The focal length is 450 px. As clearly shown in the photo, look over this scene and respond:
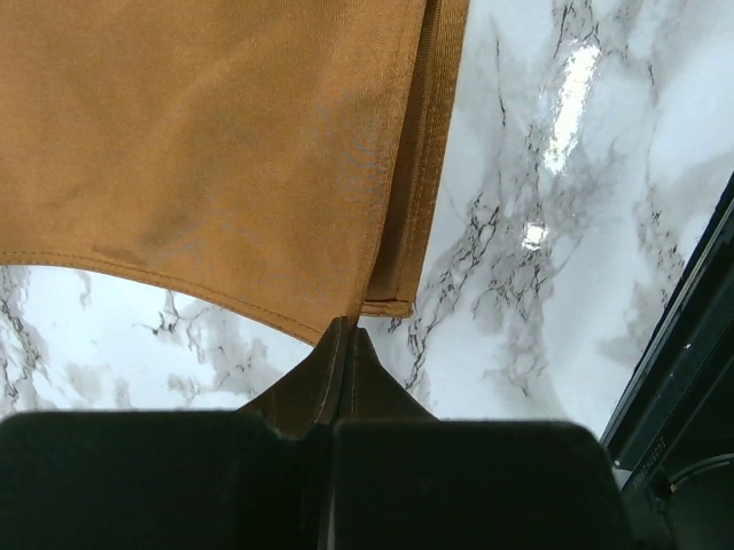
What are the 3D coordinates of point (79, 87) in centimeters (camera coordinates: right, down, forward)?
(-10.9, -7.2, 16.6)

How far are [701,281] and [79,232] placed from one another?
254 millimetres

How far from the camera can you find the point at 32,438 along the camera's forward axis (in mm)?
32

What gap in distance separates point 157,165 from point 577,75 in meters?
0.153

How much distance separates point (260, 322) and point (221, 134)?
8.4 centimetres

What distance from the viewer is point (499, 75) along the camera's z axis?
0.142 meters

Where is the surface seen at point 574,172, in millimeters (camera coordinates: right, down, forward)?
(70, -37, 152)

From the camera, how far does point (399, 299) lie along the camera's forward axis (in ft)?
0.610

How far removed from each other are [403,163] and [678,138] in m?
0.088

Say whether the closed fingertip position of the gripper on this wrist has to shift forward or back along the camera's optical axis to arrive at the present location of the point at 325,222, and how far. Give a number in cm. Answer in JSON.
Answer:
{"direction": "forward", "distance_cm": 2.1}

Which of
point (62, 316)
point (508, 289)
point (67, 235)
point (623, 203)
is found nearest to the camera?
point (623, 203)

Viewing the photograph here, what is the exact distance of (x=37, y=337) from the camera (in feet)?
0.792

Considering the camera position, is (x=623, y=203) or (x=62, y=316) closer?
(x=623, y=203)

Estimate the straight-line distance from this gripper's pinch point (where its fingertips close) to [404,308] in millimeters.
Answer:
45

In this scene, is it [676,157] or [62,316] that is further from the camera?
[62,316]

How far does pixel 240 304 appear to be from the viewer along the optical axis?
0.658 feet

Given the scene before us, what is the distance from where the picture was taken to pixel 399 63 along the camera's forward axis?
0.451 feet

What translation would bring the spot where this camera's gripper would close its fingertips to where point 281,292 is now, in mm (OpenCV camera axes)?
(-31, -14, 41)

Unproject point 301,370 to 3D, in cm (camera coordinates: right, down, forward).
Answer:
(-1.5, 2.0, 10.1)

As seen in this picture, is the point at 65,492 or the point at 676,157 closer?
the point at 65,492

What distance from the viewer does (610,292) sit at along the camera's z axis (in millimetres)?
171

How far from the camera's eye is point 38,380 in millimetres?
260

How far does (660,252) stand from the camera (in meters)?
0.160

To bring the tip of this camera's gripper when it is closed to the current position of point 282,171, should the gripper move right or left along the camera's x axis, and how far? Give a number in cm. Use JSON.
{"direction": "left", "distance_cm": 2.6}

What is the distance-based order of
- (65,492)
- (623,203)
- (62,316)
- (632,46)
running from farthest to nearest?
(62,316), (623,203), (632,46), (65,492)

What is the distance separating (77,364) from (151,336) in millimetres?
59

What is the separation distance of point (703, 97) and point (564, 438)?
0.494ft
